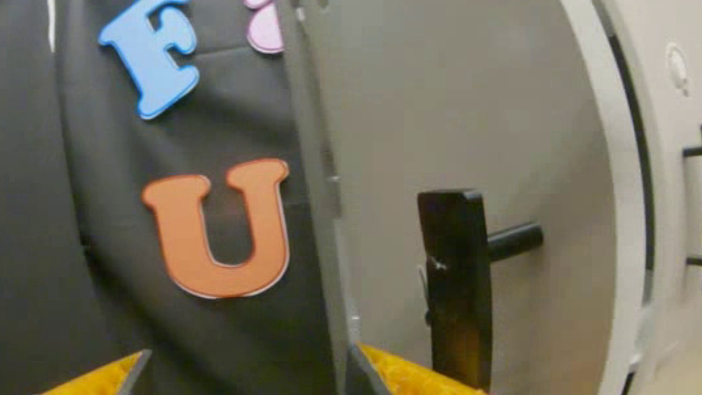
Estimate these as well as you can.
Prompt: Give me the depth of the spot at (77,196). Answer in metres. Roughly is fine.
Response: 0.81 metres.

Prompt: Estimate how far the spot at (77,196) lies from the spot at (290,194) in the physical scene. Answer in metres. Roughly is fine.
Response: 0.50 metres or so.

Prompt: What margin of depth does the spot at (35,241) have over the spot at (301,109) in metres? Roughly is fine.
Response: The gap is 0.33 metres.

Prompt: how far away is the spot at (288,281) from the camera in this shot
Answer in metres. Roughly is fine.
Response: Its depth is about 0.87 metres.

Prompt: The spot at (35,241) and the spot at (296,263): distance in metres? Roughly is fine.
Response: ~0.55 metres

